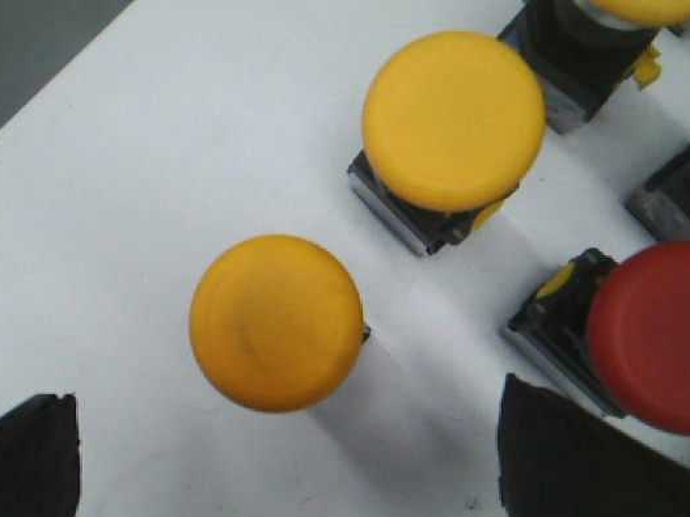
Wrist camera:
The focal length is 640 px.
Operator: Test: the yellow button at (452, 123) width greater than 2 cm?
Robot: Yes
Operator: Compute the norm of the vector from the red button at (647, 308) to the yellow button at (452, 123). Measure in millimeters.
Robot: 54
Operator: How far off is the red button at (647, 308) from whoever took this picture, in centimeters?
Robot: 12.9
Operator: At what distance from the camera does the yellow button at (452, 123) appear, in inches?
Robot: 5.3
